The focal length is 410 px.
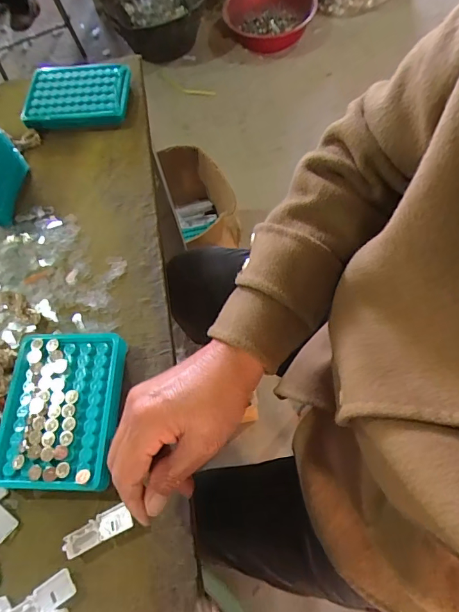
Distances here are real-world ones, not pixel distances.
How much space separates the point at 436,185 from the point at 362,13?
6.197 ft

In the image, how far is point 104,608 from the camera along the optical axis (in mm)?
306

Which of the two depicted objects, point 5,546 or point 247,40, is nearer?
point 5,546

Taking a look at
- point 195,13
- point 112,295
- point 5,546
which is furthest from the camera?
point 195,13

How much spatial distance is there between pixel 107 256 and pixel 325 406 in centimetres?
27.0

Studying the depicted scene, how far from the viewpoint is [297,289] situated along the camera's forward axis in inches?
11.56

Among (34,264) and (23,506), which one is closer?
(23,506)

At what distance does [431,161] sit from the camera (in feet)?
0.656

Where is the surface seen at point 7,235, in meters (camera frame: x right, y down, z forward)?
(-0.246, -0.078, 0.456)

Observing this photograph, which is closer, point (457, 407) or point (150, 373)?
point (457, 407)

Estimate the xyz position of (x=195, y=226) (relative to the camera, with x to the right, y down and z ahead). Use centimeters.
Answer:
(-9.5, -22.4, 115.7)

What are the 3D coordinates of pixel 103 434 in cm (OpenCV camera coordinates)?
(-10.5, 10.8, 34.4)

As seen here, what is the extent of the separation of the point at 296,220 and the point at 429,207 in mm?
126

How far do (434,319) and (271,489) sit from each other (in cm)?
38.7

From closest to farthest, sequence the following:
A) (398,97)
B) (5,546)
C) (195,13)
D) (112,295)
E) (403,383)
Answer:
(403,383), (398,97), (5,546), (112,295), (195,13)

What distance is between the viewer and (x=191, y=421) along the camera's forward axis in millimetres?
269

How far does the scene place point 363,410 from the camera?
0.241 m

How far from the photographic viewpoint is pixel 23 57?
1727mm

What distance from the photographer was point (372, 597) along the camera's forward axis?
1.347 ft

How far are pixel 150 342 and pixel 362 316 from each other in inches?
8.06

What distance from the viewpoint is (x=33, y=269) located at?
1.438 ft

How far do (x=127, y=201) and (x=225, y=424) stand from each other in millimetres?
300

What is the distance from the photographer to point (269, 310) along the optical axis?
0.948 feet
